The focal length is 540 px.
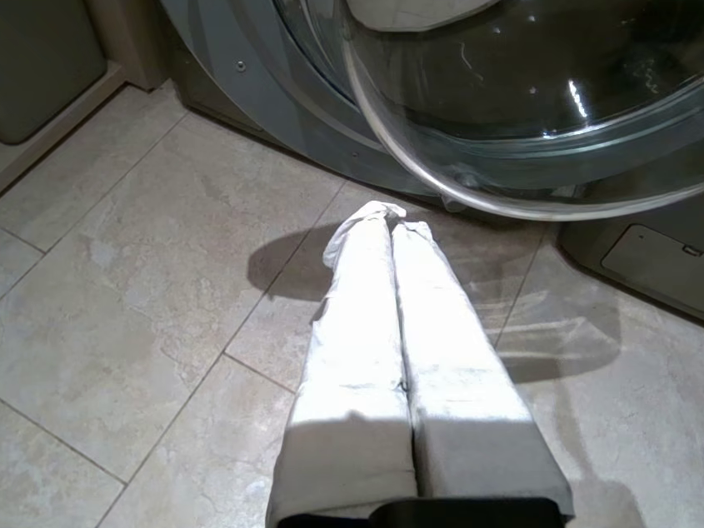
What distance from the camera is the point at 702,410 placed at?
75.7cm

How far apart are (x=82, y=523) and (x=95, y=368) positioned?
200 mm

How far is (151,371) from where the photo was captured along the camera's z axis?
0.749 metres

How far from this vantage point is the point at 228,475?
2.243 feet

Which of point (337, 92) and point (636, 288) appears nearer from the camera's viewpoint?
point (337, 92)

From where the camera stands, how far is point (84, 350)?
76.1cm

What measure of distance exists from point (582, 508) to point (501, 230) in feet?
1.395

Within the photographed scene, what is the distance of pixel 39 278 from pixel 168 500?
15.82 inches

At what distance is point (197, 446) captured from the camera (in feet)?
2.296

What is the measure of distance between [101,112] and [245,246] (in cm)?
41.8

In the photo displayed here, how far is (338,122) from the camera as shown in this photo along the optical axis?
435 millimetres

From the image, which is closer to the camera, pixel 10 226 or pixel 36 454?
pixel 36 454

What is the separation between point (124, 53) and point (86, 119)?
14.2 cm

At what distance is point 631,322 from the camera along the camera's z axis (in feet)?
2.704

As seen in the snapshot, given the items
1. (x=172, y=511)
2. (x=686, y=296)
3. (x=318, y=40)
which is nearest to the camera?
(x=318, y=40)

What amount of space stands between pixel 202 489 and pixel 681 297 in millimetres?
716

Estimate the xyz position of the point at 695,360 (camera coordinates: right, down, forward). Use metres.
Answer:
(0.499, 0.141, 0.797)

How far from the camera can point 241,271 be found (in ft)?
2.750

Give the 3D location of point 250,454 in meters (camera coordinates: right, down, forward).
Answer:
(-0.133, 0.247, 0.698)

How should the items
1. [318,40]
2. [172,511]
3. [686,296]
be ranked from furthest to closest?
[686,296] → [172,511] → [318,40]

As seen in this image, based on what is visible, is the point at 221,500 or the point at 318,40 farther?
the point at 221,500

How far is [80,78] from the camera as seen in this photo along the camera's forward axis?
940 mm

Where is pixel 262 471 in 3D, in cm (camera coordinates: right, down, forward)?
(-11.5, 26.6, 68.9)
